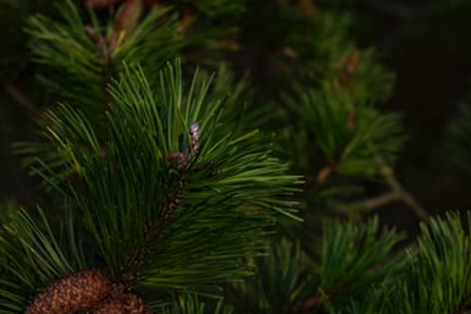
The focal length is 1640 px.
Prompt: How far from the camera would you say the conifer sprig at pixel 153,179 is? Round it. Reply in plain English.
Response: About 0.81 m.

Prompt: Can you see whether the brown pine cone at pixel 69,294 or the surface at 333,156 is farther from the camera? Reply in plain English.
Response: Probably the surface at 333,156.

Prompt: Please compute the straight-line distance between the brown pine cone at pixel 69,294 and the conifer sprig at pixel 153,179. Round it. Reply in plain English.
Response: approx 0.08 m

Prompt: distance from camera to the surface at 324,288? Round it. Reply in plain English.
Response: That's 1.02 m.

